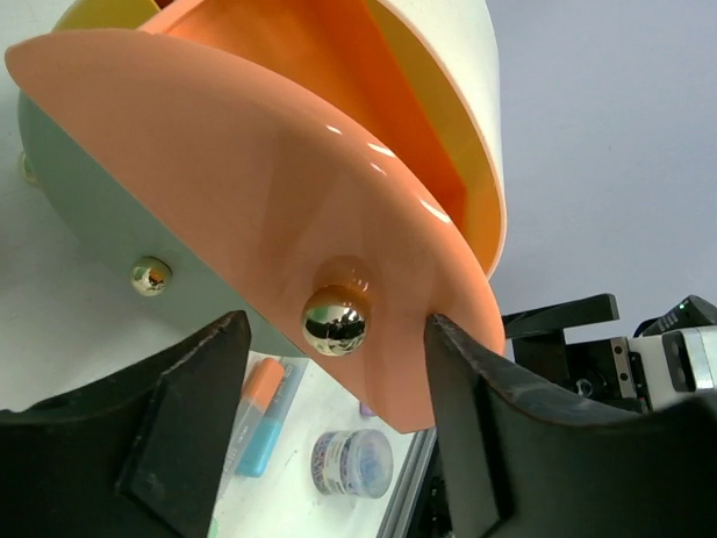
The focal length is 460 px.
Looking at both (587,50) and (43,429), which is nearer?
(43,429)

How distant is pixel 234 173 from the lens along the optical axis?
0.124 meters

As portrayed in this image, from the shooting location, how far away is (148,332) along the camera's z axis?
316mm

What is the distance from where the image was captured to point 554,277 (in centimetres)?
68.1

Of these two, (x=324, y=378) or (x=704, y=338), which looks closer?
(x=704, y=338)

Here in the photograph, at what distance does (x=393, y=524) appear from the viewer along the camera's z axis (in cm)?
50.9

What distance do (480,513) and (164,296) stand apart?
0.244 metres

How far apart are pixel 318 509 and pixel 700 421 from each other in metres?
0.439

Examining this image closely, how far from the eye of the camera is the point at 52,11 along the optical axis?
0.309 meters

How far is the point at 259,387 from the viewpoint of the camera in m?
0.369

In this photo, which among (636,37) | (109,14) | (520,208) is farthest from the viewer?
(520,208)

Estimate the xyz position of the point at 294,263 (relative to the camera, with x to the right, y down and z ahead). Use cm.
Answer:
(-2.0, -0.2, 14.5)

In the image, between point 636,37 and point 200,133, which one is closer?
point 200,133

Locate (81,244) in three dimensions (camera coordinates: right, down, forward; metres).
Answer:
(-0.179, -0.016, 0.291)

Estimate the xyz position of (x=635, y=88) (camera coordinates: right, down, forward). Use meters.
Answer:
(0.322, -0.210, 0.531)

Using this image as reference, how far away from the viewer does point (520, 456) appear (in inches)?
2.60

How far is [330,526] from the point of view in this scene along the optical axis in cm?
42.4

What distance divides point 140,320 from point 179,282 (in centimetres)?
7.1

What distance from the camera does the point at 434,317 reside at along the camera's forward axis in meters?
0.139

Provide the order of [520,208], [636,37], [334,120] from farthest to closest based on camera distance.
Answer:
[520,208] → [636,37] → [334,120]

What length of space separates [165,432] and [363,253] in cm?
7.2

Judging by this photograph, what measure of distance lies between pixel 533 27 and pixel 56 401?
1.993ft

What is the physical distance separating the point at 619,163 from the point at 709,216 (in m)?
0.127
